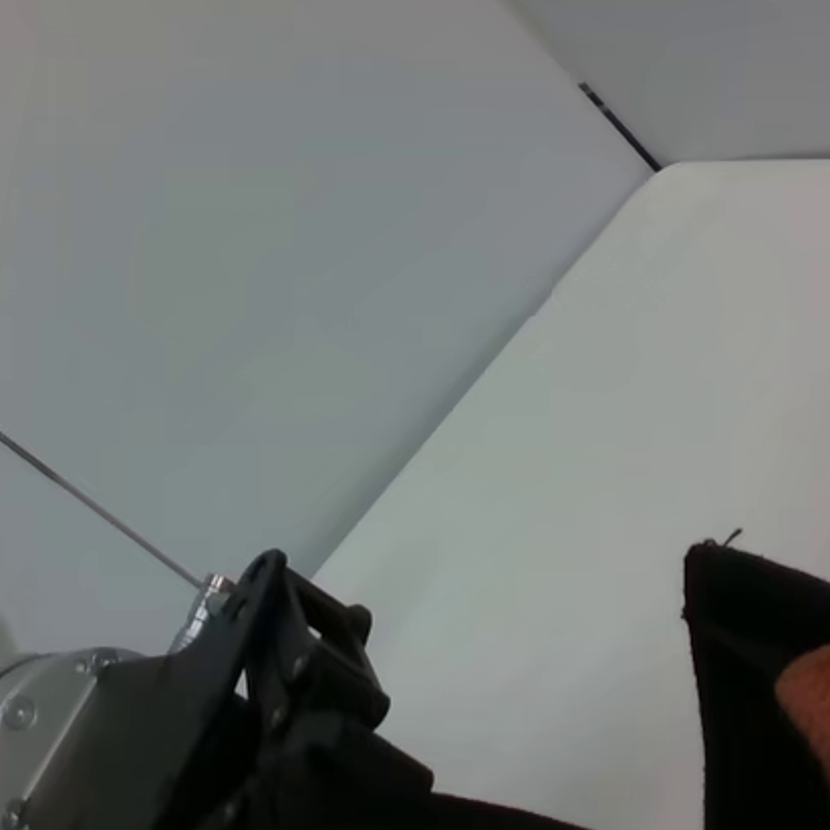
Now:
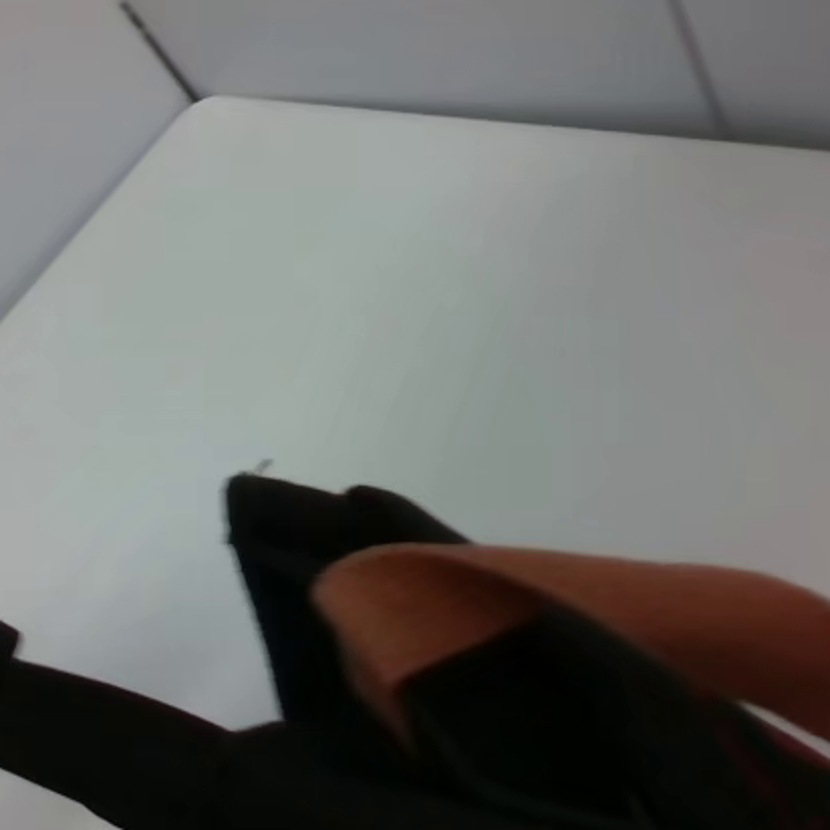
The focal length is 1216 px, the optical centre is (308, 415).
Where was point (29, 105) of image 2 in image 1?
[485, 190]
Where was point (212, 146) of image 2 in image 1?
[673, 215]
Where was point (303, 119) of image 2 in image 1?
[775, 178]
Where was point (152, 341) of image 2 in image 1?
[601, 421]
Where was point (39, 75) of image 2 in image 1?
[495, 160]
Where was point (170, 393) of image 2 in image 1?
[619, 476]
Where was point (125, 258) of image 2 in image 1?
[578, 336]
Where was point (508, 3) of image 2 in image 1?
out of view
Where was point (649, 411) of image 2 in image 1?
out of view
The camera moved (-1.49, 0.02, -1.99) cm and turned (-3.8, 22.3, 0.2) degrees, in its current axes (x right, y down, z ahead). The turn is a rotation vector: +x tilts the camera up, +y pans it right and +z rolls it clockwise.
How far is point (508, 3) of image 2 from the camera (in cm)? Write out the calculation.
Same point in image 1: out of view, so can't triangulate
Depth ≈ 55.8 cm
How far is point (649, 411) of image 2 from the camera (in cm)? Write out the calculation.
Same point in image 1: out of view, so can't triangulate
Depth ≈ 45.2 cm
